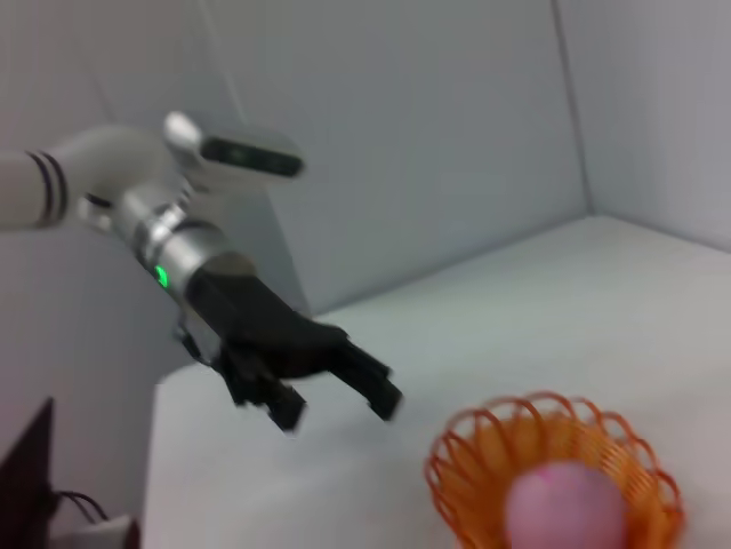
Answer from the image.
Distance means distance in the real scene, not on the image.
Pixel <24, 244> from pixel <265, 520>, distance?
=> About 77.5 cm.
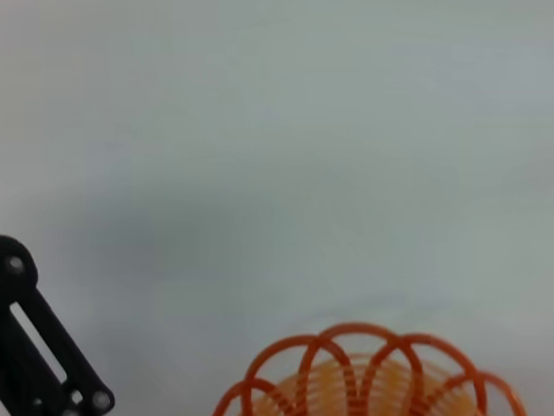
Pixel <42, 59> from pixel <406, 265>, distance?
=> About 24.7 cm.
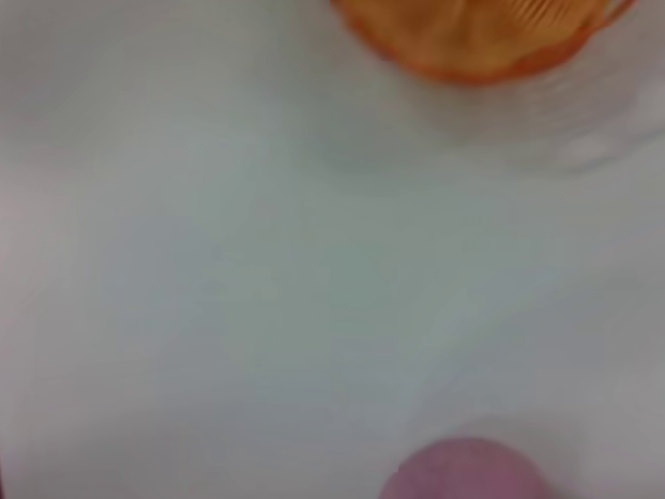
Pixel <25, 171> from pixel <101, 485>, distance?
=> About 13.2 cm.
